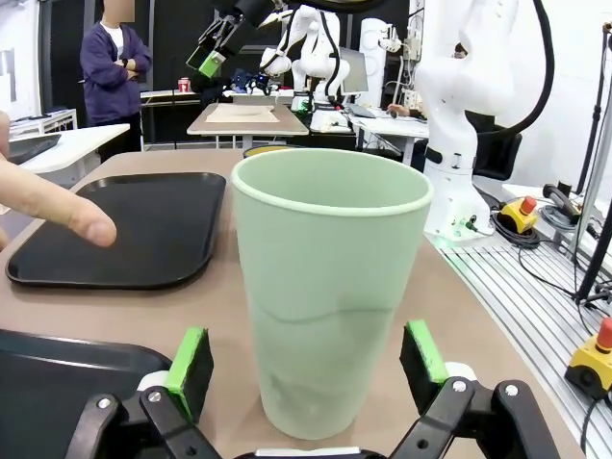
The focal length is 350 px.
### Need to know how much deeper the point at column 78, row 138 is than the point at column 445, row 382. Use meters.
The point at column 78, row 138 is 0.911 m farther back.

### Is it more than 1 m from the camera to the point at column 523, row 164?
Yes.

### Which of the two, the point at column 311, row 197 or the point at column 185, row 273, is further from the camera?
The point at column 185, row 273.

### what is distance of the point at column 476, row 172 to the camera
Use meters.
About 2.307 m.

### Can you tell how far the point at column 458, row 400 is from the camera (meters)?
Depth: 0.084 m.

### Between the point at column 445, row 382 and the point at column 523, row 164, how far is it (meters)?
Best guess: 3.269 m.

